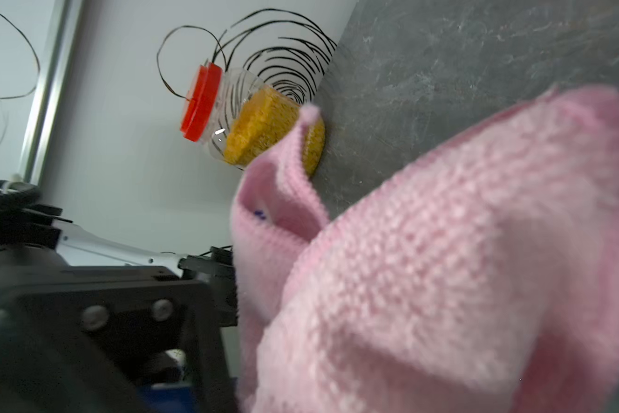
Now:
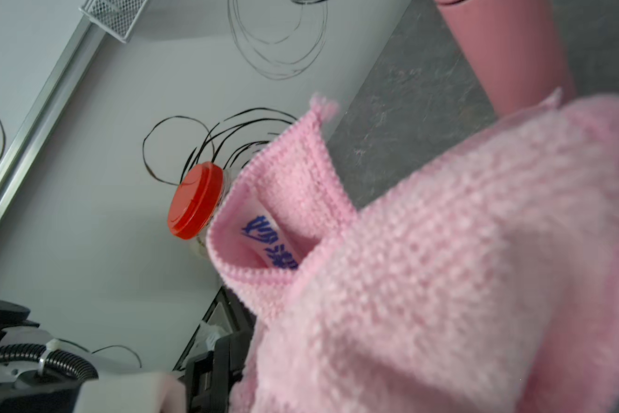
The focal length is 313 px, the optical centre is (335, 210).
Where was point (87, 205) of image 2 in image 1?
[118, 122]
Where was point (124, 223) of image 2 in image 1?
[153, 139]
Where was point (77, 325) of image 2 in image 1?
[132, 233]
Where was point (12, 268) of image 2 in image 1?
[69, 182]
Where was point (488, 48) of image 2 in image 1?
out of view
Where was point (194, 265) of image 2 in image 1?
[224, 180]
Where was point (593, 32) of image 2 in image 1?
out of view
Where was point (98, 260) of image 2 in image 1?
[138, 175]
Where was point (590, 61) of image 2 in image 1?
out of view
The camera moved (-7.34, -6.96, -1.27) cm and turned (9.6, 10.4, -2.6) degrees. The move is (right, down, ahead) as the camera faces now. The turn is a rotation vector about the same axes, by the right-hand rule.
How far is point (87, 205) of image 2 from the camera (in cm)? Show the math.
Same point in image 1: (118, 122)
Lens distortion: small, but non-square pixels can throw off triangulation
Depth by eye ≈ 51.9 cm
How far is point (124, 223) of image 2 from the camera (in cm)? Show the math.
Same point in image 1: (153, 139)
Lens distortion: small
Without the rotation = (153, 139) rotated by (-9.6, -10.4, 2.6) degrees = (77, 177)
Parallax in x = 77 − 124 = -47 px
Pixels from centre = 77 − 335 = -258 px
Depth = (focal length × move right − pixels from centre × move ahead) / parallax = (313 × (-7.34) − (-258) × (-1.27)) / (-47) = (-2297.42 − 327.66) / (-47) = -2625.08 / (-47) = 55.9 cm
